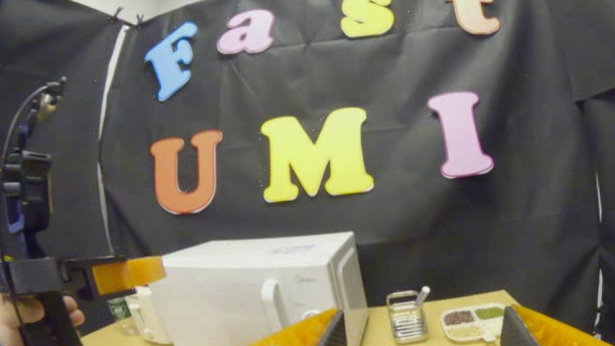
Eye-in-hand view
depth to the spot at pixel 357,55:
98.3 centimetres
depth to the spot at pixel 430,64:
90.7 centimetres
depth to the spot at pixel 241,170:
104.4 centimetres
